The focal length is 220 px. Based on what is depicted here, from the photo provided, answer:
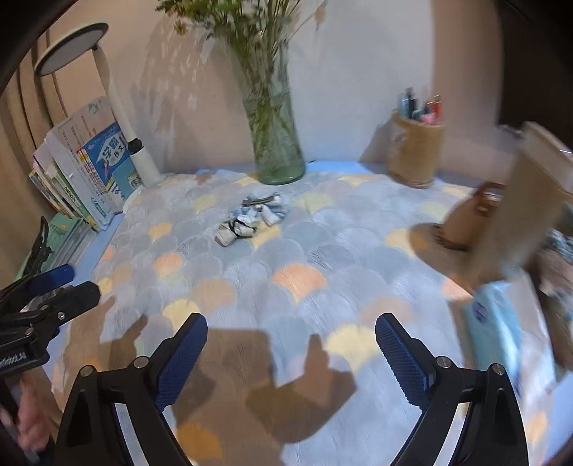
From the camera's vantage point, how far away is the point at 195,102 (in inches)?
13.28

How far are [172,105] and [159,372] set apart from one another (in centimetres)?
49.4

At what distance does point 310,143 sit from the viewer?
1.257 ft

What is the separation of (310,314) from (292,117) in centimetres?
29.9

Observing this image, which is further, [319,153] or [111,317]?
[319,153]

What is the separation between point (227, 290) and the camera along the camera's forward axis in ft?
0.785

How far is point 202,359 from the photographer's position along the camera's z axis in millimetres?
190

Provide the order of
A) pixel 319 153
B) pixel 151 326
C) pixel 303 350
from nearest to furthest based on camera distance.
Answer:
pixel 303 350
pixel 151 326
pixel 319 153

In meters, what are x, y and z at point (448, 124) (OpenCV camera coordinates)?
(0.297, -0.240, 0.278)

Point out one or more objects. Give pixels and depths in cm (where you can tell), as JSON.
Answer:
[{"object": "blue tissue pack", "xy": [495, 333]}, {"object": "light blue table", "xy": [332, 165], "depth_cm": 38.8}, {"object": "white lamp", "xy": [118, 104]}]

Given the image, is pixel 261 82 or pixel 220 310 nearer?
pixel 220 310

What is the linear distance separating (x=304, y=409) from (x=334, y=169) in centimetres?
37.0

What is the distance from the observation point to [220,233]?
0.277 m

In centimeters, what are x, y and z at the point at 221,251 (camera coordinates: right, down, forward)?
(-8.7, -0.2, 27.7)

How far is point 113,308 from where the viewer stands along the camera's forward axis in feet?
0.784

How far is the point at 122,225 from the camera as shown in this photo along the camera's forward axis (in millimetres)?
348

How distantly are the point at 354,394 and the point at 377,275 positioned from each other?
0.124 metres

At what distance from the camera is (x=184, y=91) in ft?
1.038
